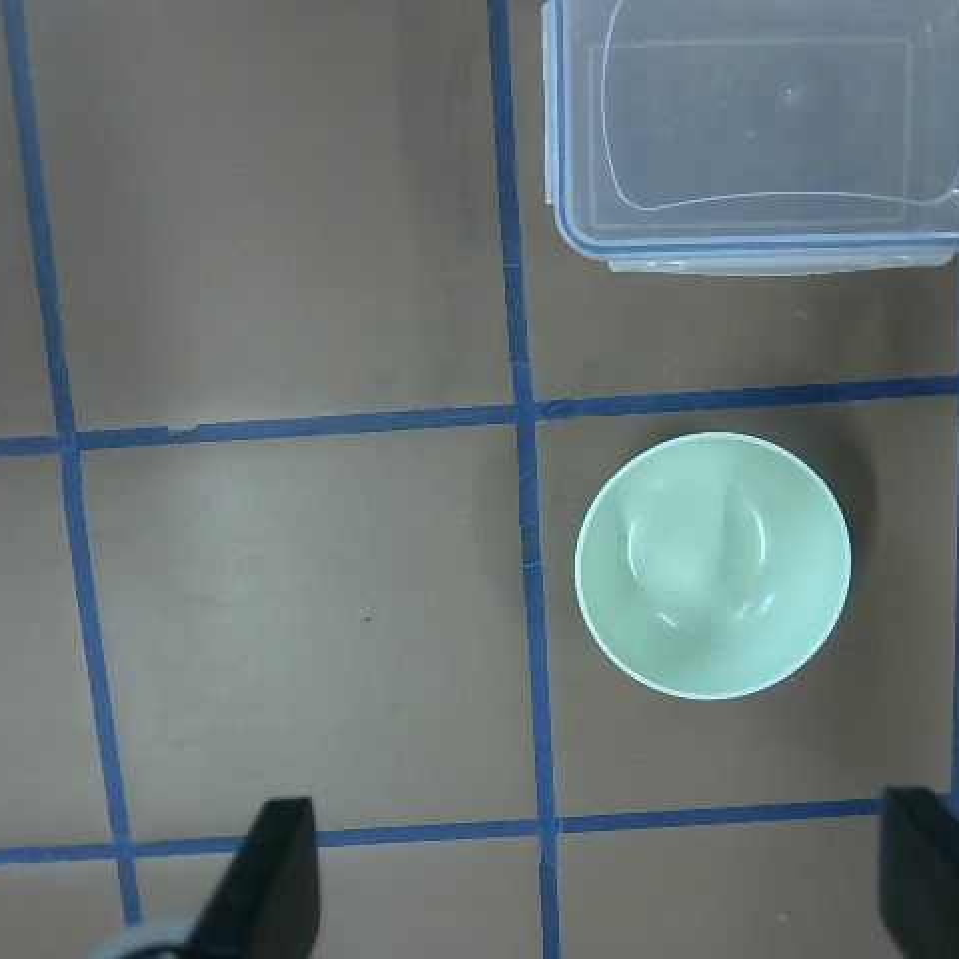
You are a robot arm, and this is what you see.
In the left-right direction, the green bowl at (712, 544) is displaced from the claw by 8.9 centimeters to the right.
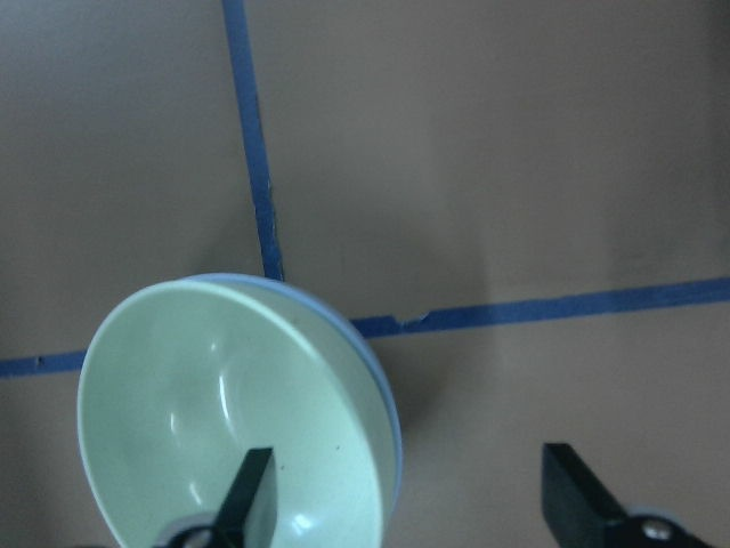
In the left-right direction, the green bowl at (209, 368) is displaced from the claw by 8.8 centimeters to the left.
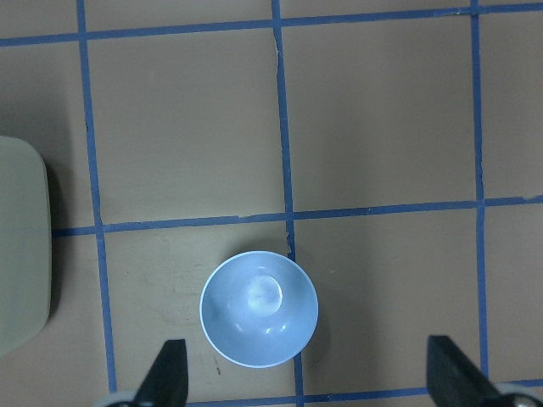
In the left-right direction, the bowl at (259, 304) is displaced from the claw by 3.2 centimeters to the left.
